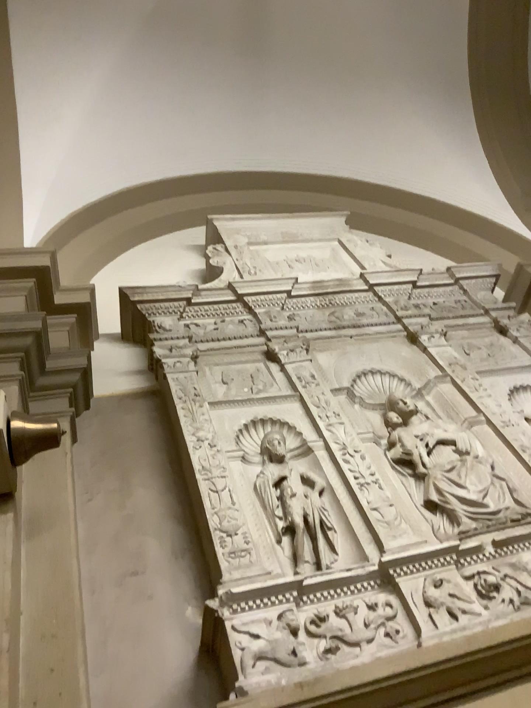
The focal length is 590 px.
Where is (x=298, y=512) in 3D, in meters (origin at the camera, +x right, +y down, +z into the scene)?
(0.12, 0.58, 2.17)

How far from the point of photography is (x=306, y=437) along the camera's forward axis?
2.51 metres

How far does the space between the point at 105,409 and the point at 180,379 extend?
397mm

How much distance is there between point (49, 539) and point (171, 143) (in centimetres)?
311

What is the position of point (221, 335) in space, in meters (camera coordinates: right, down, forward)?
(-0.23, -0.09, 3.03)

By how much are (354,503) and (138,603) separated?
84 cm

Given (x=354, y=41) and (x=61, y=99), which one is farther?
(x=354, y=41)

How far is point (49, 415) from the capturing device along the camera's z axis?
240cm

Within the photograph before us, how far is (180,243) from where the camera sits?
4137 millimetres

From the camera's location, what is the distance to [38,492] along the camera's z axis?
206cm

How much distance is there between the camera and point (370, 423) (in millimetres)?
2643

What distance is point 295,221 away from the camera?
4008 millimetres

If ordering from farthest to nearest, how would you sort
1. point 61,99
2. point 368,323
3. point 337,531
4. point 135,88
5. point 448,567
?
point 135,88 > point 61,99 > point 368,323 > point 337,531 > point 448,567

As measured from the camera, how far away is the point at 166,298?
10.4ft

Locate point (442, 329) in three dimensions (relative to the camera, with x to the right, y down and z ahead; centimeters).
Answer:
(98, -13, 328)

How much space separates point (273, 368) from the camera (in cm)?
285

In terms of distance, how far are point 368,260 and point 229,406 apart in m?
1.58

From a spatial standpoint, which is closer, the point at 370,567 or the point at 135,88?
the point at 370,567

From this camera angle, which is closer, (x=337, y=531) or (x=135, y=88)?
(x=337, y=531)

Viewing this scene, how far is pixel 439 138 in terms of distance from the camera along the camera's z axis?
4.43 meters

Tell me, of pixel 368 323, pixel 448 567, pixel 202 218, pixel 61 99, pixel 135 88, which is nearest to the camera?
pixel 448 567

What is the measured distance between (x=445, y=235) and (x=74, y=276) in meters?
2.67

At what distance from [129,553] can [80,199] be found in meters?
2.40
